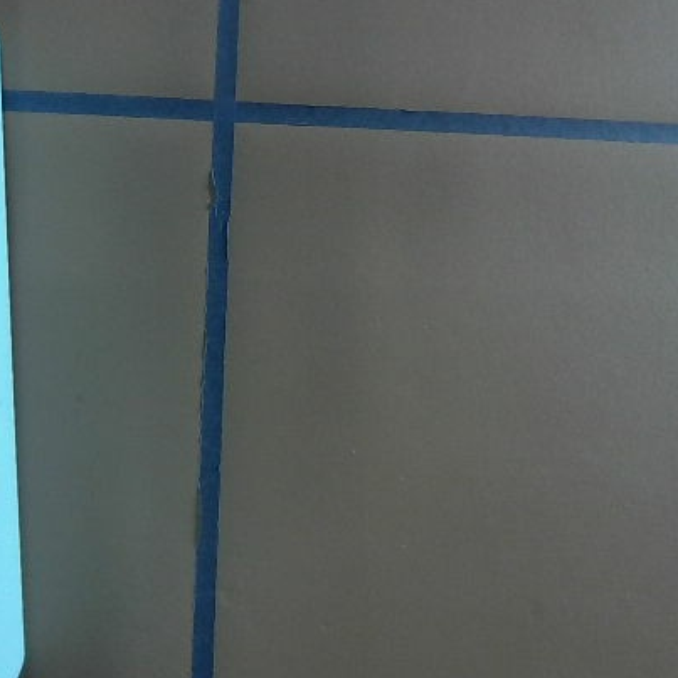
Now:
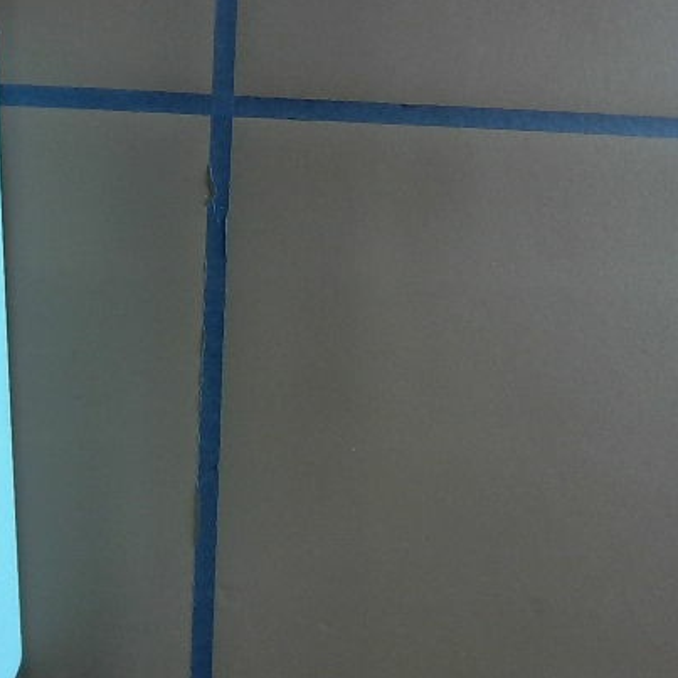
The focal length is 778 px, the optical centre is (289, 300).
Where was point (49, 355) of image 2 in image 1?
[53, 358]
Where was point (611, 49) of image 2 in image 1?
[608, 56]
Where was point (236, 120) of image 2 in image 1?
[238, 125]
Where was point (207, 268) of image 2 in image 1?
[209, 271]
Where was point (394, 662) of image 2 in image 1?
[394, 662]
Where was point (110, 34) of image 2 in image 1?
[113, 41]
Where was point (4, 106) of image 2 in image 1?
[9, 112]
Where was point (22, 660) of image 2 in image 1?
[25, 659]
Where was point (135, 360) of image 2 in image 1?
[137, 363]
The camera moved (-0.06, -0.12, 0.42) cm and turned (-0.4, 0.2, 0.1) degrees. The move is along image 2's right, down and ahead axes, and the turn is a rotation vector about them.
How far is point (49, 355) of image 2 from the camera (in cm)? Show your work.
In image 1: (53, 358)
Lens distortion: small
Corrected for the turn = (53, 358) rotated by (0.4, -0.2, -0.1) degrees = (50, 353)
Parallax in y = 353 - 355 = -2 px, too small to triangulate
Estimated depth ≈ 36.2 cm
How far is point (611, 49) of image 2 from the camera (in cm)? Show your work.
In image 1: (608, 56)
Lens distortion: small
Corrected for the turn = (608, 56) rotated by (0.4, -0.2, -0.1) degrees = (605, 50)
Parallax in x = 605 - 611 = -6 px, too small to triangulate
Estimated depth ≈ 38.4 cm
